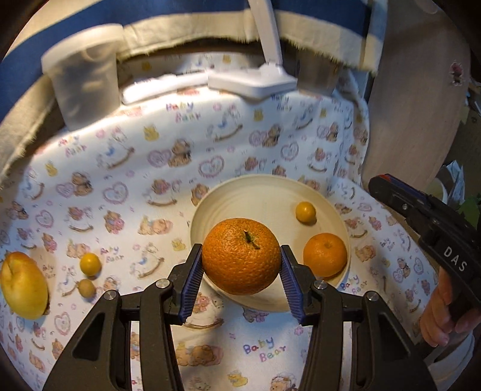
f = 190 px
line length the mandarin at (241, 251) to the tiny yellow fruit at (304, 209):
164 mm
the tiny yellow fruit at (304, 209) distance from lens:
231 mm
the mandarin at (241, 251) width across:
44 mm
